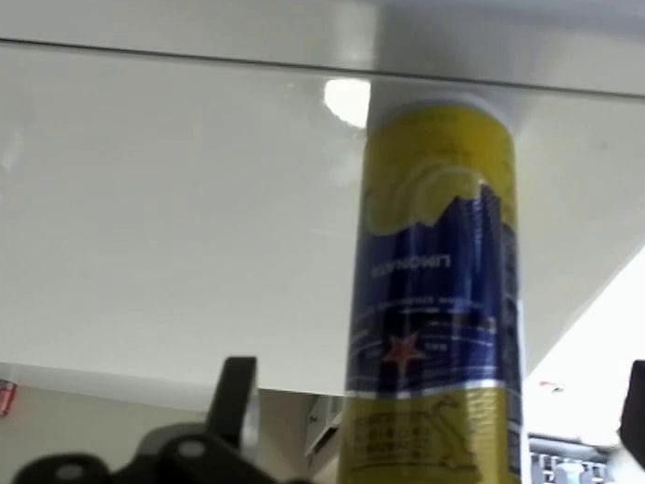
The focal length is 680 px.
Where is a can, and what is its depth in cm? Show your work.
Position in the image: (436, 298)
Endpoints: (351, 315), (520, 319)
Size in the image = sqrt((520 - 351)^2 + (319 - 315)^2) = 169 px
Real size ≈ 5.5 cm
Distance = focal length * real size / size in the image = 680 * 5.5 / 169 = 22.1 cm
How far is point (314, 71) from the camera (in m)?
0.237
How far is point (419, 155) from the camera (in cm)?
23.8
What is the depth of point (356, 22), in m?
0.217
